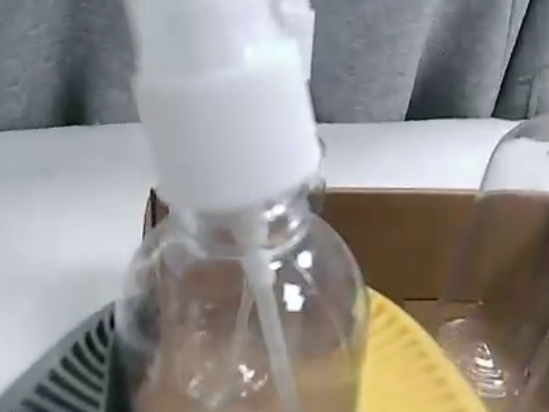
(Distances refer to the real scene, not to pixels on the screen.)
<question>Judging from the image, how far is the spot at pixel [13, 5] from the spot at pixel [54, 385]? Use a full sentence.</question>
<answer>The spot at pixel [13, 5] and the spot at pixel [54, 385] sit about 0.259 meters from each other.</answer>
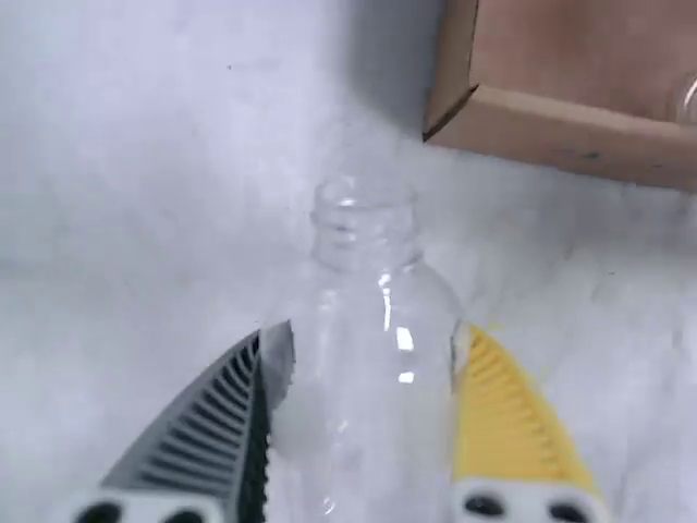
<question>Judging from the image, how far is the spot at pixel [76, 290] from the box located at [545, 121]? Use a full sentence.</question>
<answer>The spot at pixel [76, 290] and the box located at [545, 121] sit about 0.156 meters from each other.</answer>
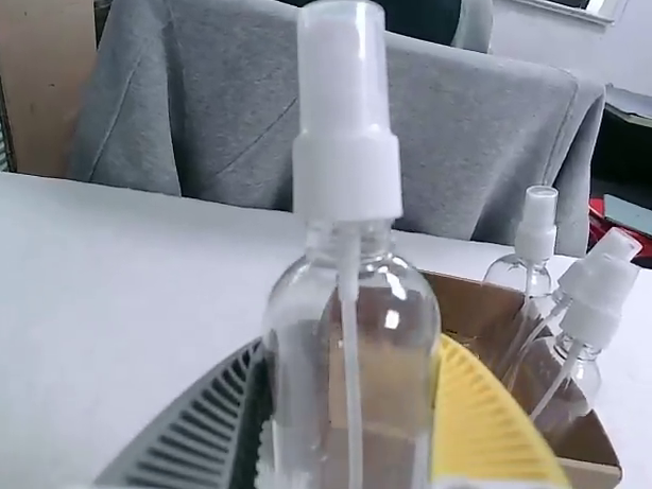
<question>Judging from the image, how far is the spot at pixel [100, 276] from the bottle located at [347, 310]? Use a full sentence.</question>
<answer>The spot at pixel [100, 276] and the bottle located at [347, 310] sit about 0.253 meters from each other.</answer>
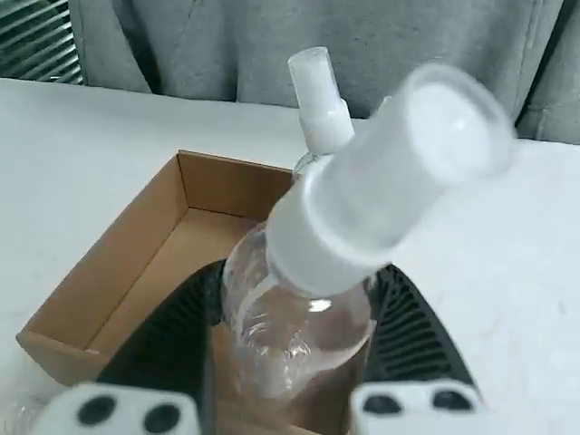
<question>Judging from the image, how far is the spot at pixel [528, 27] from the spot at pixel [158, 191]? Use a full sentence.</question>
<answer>The spot at pixel [528, 27] and the spot at pixel [158, 191] sit about 0.335 meters from each other.</answer>
